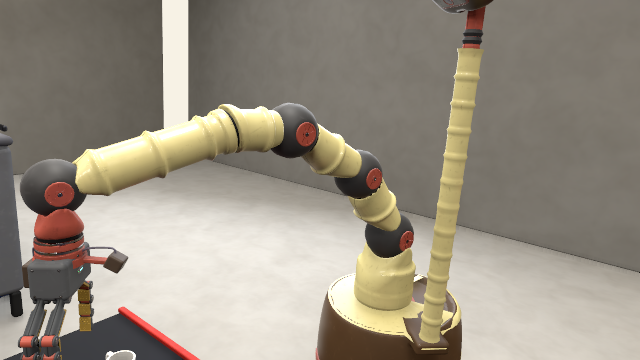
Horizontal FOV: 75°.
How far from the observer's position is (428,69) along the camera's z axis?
17.113 feet

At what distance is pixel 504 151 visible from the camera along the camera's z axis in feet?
15.80

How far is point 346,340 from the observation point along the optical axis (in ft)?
3.43

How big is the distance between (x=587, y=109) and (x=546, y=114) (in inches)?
14.66

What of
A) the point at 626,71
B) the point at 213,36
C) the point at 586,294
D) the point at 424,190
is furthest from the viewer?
the point at 213,36

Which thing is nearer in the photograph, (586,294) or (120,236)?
(586,294)

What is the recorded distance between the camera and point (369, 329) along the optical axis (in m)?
1.02

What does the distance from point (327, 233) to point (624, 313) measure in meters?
2.73

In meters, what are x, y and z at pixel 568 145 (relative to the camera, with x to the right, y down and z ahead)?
(2.611, -0.362, 4.426)

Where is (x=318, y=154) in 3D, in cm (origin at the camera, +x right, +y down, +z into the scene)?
(-0.3, -5.2, 85.2)

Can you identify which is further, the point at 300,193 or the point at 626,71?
the point at 300,193

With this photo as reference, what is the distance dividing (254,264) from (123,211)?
2.07 metres

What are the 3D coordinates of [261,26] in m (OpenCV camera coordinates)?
(-0.940, -2.467, 6.770)

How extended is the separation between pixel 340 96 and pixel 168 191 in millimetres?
2759

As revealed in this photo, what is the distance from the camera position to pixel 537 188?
4663mm

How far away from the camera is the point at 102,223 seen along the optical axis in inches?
176.39

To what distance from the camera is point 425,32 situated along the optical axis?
517.3 centimetres

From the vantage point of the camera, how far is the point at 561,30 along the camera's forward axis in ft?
14.17

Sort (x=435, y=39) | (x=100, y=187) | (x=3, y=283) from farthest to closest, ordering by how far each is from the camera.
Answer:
(x=435, y=39) > (x=3, y=283) > (x=100, y=187)

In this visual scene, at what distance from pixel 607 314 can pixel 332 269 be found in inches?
87.92

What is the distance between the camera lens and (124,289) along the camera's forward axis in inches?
125.59

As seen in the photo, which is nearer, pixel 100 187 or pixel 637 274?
pixel 100 187

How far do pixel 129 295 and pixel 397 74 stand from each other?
4044 millimetres
